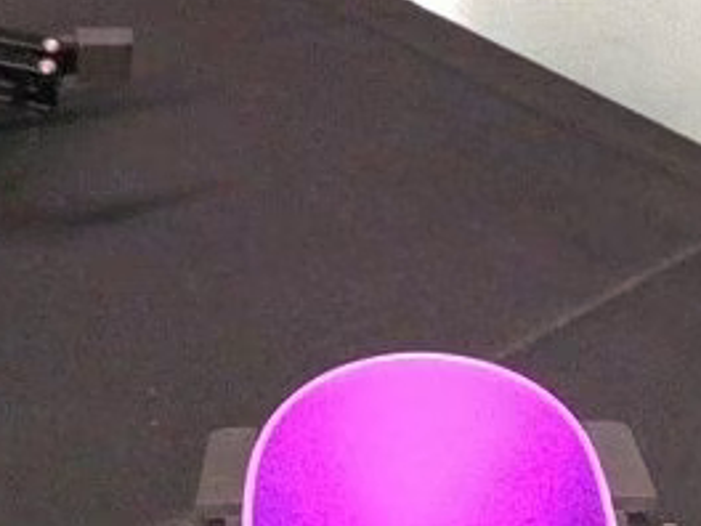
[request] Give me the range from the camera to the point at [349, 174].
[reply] The camera is 46.6 centimetres from the point at [349, 174].
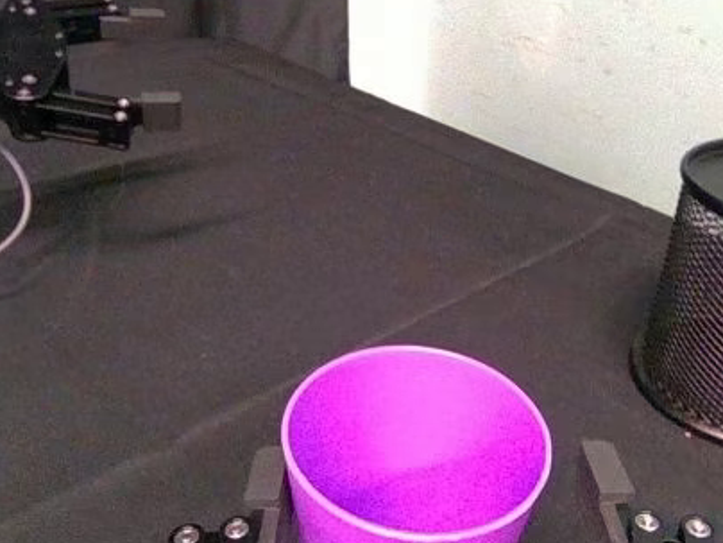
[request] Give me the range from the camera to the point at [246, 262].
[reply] The camera is 39.7 centimetres from the point at [246, 262].
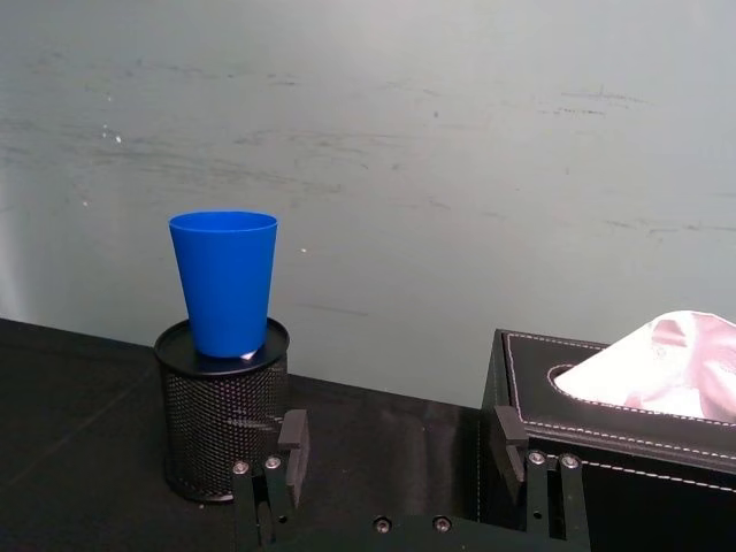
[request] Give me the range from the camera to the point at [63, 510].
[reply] The camera is 27.9 centimetres from the point at [63, 510].
